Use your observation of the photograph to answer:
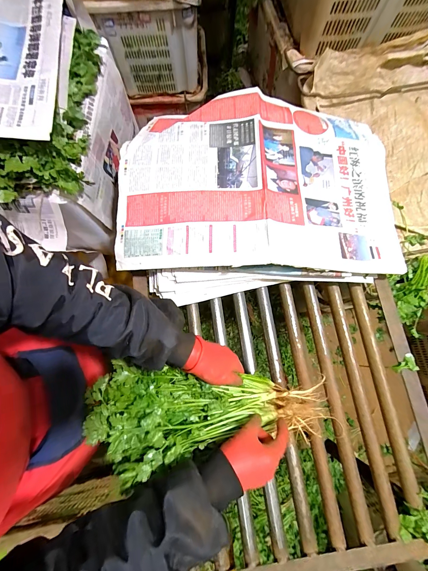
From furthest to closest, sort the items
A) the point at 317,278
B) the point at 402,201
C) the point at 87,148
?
the point at 402,201 → the point at 87,148 → the point at 317,278

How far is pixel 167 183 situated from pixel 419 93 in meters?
0.908

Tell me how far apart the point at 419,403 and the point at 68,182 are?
29.45 inches

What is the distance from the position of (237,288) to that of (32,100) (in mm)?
481

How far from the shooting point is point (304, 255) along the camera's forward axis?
1.440 feet

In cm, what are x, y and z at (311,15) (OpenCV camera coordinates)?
(26.8, -73.9, 69.7)

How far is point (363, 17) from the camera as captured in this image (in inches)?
28.81

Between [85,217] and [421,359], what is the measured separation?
141.6 centimetres

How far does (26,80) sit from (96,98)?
14.4 cm

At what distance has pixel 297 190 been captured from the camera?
489 millimetres

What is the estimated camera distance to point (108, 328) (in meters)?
0.321

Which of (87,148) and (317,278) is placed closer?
(317,278)

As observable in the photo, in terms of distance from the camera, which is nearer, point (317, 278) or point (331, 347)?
point (317, 278)

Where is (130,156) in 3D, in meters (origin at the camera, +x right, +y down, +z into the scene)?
(-0.163, -0.254, 0.503)

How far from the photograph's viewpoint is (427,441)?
0.437m

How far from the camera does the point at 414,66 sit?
2.538 feet

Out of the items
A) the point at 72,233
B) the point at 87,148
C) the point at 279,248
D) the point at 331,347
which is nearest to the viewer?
the point at 279,248

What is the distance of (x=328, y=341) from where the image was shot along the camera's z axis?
1265mm

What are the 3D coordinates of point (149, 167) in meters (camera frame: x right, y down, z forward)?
(-0.124, -0.226, 0.492)

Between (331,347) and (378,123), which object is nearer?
(378,123)

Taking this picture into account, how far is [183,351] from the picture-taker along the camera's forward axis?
1.173ft

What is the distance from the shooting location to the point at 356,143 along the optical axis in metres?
0.543

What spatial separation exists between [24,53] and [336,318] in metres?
0.768
